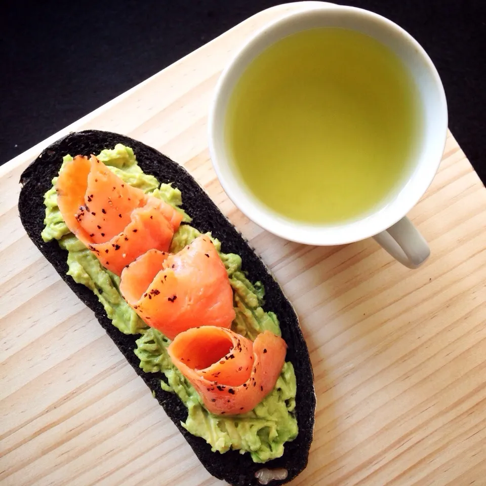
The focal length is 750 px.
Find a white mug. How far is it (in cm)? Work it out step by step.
Pixel: (425, 158)
Opposite edges: (293, 12), (409, 267)
Apparent size = √((409 - 293)² + (267 - 12)²) = 280 px
True size ≈ 10.2 cm
Depth = focal length × true size / apparent size = 750 × 10.2 / 280 = 27.3 cm
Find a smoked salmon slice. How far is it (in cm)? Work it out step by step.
Pixel: (112, 213)
Opposite edges: (58, 176), (167, 249)
Apparent size = √((167 - 58)² + (249 - 176)²) = 131 px
True size ≈ 5.3 cm
Depth = focal length × true size / apparent size = 750 × 5.3 / 131 = 30.3 cm
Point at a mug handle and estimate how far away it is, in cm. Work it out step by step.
Pixel: (404, 243)
Opposite edges: (385, 229), (426, 259)
Apparent size = √((426 - 385)² + (259 - 229)²) = 51 px
True size ≈ 1.9 cm
Depth = focal length × true size / apparent size = 750 × 1.9 / 51 = 27.9 cm
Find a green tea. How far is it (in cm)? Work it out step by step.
Pixel: (323, 125)
Opposite edges: (259, 199), (390, 50)
Apparent size = √((390 - 259)² + (199 - 50)²) = 198 px
True size ≈ 7.7 cm
Depth = focal length × true size / apparent size = 750 × 7.7 / 198 = 29.2 cm
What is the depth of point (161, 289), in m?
0.297
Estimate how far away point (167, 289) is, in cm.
29.8
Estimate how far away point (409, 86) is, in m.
0.281
